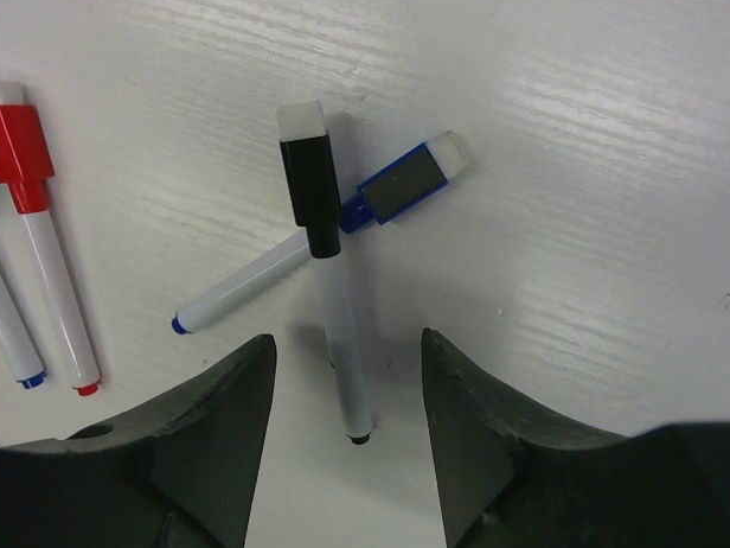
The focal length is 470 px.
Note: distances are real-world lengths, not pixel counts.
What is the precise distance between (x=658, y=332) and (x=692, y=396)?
24mm

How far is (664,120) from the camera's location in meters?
0.120

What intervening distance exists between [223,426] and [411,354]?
0.252ft

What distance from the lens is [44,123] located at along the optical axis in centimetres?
15.2

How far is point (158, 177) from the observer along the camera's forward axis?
0.494ft

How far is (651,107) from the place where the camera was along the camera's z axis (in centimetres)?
11.9

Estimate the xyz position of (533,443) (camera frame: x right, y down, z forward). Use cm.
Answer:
(2.2, 2.2, 6.1)

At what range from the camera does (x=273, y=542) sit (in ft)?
0.632

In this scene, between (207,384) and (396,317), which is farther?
(396,317)

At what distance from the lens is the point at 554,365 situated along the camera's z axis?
146mm

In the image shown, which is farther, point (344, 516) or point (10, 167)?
point (344, 516)

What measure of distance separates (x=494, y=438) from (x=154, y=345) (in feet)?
0.469

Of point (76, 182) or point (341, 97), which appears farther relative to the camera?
point (76, 182)

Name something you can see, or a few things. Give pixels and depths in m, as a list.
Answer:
- blue cap [403, 185]: 0.126 m
- black cap [308, 190]: 0.124 m
- red cap [18, 154]: 0.147 m

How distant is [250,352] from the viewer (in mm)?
120

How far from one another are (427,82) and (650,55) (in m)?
0.055

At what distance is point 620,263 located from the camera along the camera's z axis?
132 mm

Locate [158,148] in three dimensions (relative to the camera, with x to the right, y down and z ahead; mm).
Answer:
(-65, -39, 147)
